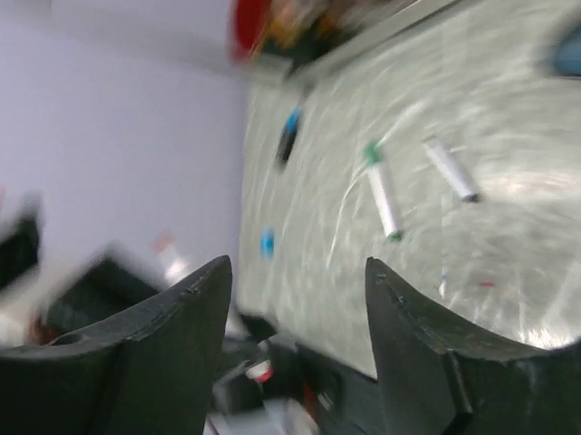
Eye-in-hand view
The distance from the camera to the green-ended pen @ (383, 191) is 45.8 cm.
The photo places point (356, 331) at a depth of 49.8 cm.
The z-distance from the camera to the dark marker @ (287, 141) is 65.1 cm.
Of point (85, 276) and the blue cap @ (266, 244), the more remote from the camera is the blue cap @ (266, 244).
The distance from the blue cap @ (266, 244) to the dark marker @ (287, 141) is 18.1 cm.
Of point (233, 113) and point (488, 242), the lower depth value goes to point (488, 242).
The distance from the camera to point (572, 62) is 26.9 cm.
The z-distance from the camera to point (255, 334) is 24.2 cm.
